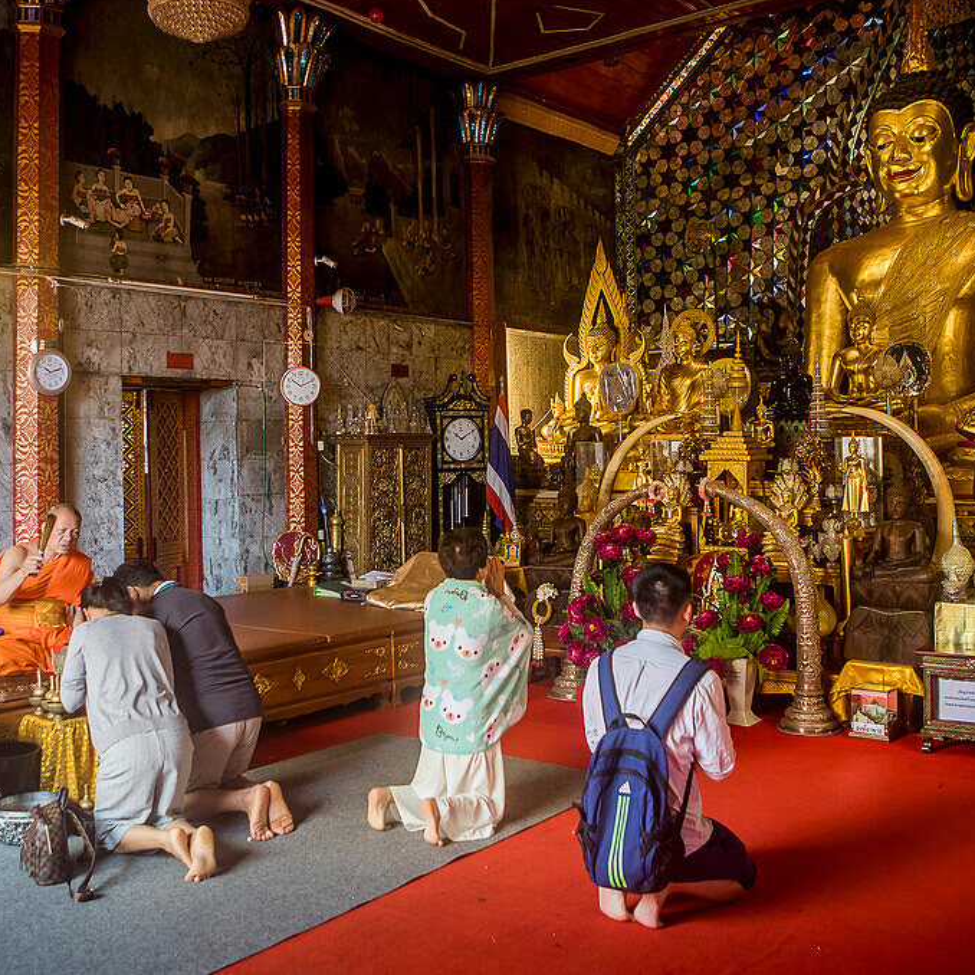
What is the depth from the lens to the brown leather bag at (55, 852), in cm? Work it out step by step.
Opposite edges: (64, 787), (85, 901)
Actual size parallel to the image plane ~ 39.6 cm
Apparent size = sqrt((85 - 64)**2 + (901 - 787)**2) = 116 px
Focal length ~ 1080 px
Distance = focal length * actual size / apparent size = 1080 * 39.6 / 116 = 368.7 cm
